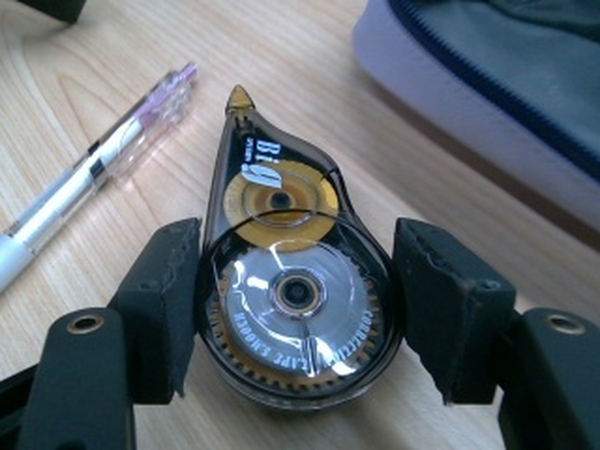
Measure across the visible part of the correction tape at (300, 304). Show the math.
True size: about 4.2 cm
Edges: (205, 240), (389, 264)
Size in pixels = sqrt((389 - 205)^2 + (264 - 240)^2) = 186 px
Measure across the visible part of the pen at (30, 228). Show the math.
True size: about 1.1 cm
Edges: (19, 217), (44, 242)
Size in pixels = sqrt((44 - 19)^2 + (242 - 217)^2) = 35 px
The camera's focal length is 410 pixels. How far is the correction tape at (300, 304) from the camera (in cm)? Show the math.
Depth = focal length * true size / size in pixels = 410 * 4.2 / 186 = 9.3 cm
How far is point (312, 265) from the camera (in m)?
0.090
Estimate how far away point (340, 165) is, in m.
0.144
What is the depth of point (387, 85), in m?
0.144
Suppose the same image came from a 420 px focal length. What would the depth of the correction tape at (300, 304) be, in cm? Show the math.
Depth = focal length * true size / size in pixels = 420 * 4.2 / 186 = 9.5 cm
